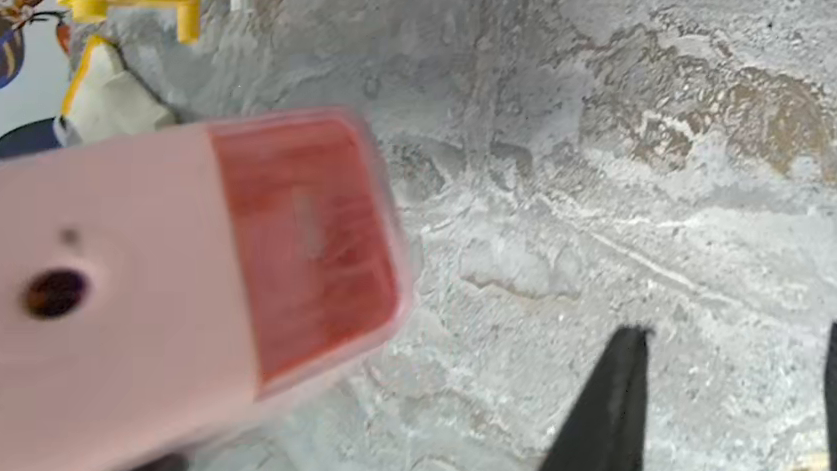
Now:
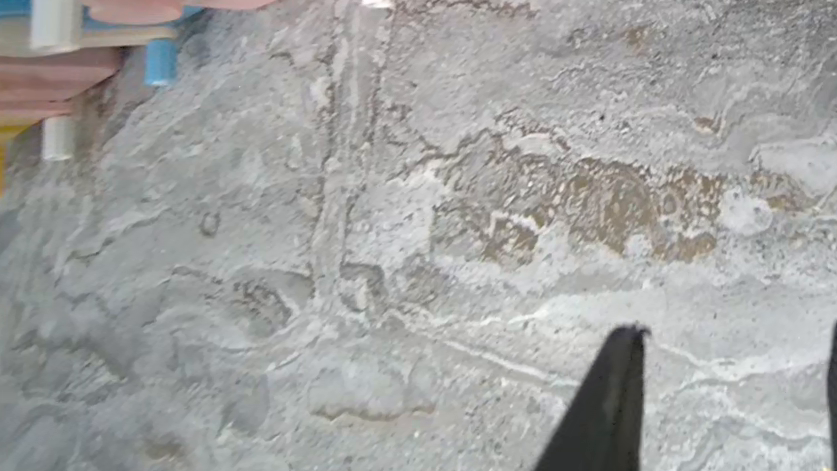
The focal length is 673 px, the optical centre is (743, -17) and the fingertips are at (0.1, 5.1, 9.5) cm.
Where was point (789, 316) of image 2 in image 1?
out of view
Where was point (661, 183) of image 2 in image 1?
[836, 104]
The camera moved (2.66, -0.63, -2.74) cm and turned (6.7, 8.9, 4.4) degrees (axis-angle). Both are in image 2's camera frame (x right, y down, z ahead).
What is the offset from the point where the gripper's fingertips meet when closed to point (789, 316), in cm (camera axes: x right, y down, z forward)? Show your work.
Same point in image 1: out of view, so can't triangulate
Depth ≈ 19.2 cm
Right of the camera ≈ 1.3 cm
Down from the camera ≈ 8.9 cm
From the fingertips = (right, down, depth) - fingertips = (1.3, 8.9, 19.2) - (0.1, 5.1, 9.5) = (1.2, 3.8, 9.7) cm
Would the fingertips close on that exact spot? no
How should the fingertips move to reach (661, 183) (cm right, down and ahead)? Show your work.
Same point in image 1: (836, 104)
Lens distortion: small
With the camera's turn undone = (836, 104) rotated by (-6.7, -8.9, -4.4) degrees = (744, 182)
Shift in x = 744 - 661 = 83 px
Pixels from centre = 744 - 743 = 1 px
Depth = (focal length · move right - pixels from centre · move ahead) / shift = (673 · 2.66 - 1 · (-2.74)) / 83 = (1790.18 - (-2.74)) / 83 = 1792.92 / 83 = 21.6 cm
Right of the camera ≈ -2.6 cm
Down from the camera ≈ 6.0 cm
From the fingertips = (right, down, depth) - fingertips = (-2.6, 6.0, 21.6) - (0.1, 5.1, 9.5) = (-2.7, 0.9, 12.1) cm
Would the fingertips close on that exact spot? no
